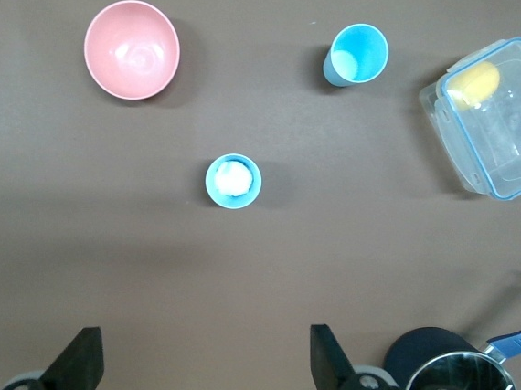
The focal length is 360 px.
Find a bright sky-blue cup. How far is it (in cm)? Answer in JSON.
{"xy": [357, 54], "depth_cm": 52.6}
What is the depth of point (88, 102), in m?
0.556
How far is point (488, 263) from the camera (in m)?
0.586
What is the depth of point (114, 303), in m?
0.599
